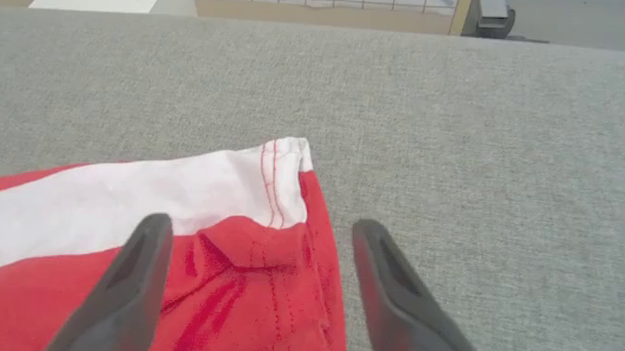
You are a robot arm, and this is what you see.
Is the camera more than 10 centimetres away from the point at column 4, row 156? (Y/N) Y
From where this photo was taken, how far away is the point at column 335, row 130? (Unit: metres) Looking through the camera, the point at column 335, row 130 is about 0.228 metres away.
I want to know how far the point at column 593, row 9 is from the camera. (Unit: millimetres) Measured from the camera, the point at column 593, row 9 is 876 millimetres away.
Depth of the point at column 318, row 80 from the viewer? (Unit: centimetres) The camera sees the point at column 318, row 80 at a depth of 25.6 centimetres.
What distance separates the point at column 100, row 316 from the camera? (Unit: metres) From the viewpoint of this photo, the point at column 100, row 316 is 0.073 metres away.
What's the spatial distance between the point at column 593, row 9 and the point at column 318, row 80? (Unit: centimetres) The 3D distance between the point at column 593, row 9 and the point at column 318, row 80 comes to 82.1 centimetres.
